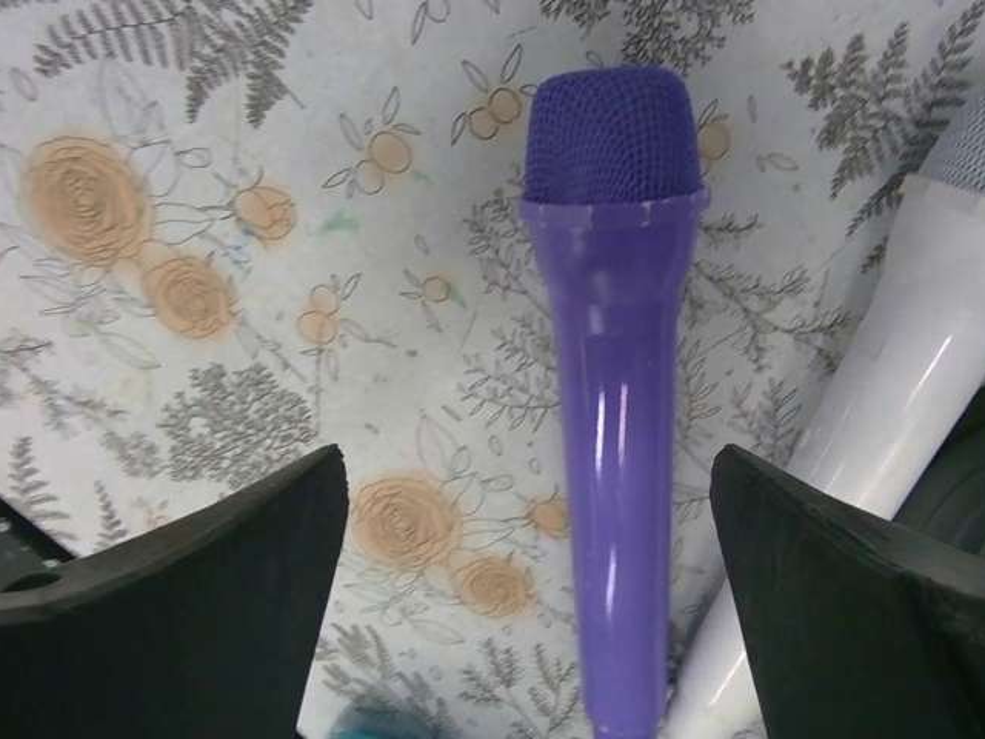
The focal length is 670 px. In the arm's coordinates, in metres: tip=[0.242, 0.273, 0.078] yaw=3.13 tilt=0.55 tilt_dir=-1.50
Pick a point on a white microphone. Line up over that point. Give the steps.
White microphone: pixel (950, 277)
Going straight down, the gripper lands at: (542, 362)
Gap right in the picture ≈ 0.105 m
Gap up in the picture ≈ 0.034 m
Picture right, in the arm's axes = (cos(yaw), sin(yaw)) = (cos(3.13), sin(3.13)) = (-1.000, 0.012)
Picture up, in the arm's axes = (-sin(yaw), cos(yaw)) = (-0.012, -1.000)
Move = gap right × picture right + gap up × picture up = 0.105 × (-1.000, 0.012) + 0.034 × (-0.012, -1.000) = (-0.105, -0.033) m
Goal = tip + move = (0.242, 0.273) + (-0.105, -0.033) = (0.137, 0.240) m
Distance to move = √((-0.105)² + (-0.033)²) = 0.110 m
Lined up already (within 0.02 m)? 0.110 ≥ 0.02, so no
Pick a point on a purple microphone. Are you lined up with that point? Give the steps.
Purple microphone: pixel (619, 385)
Going straight down, the gripper lands at: (542, 362)
Gap right in the picture ≈ 0.023 m
Gap up in the picture ≈ 0.004 m
Picture right, in the arm's axes = (cos(yaw), sin(yaw)) = (cos(3.13), sin(3.13)) = (-1.000, 0.012)
Picture up, in the arm's axes = (-sin(yaw), cos(yaw)) = (-0.012, -1.000)
Move = gap right × picture right + gap up × picture up = 0.023 × (-1.000, 0.012) + 0.004 × (-0.012, -1.000) = (-0.023, -0.004) m
Goal = tip + move = (0.242, 0.273) + (-0.023, -0.004) = (0.219, 0.269) m
Distance to move = √((-0.023)² + (-0.004)²) = 0.023 m
Lined up (within 0.02 m)? 0.023 ≥ 0.02, so no
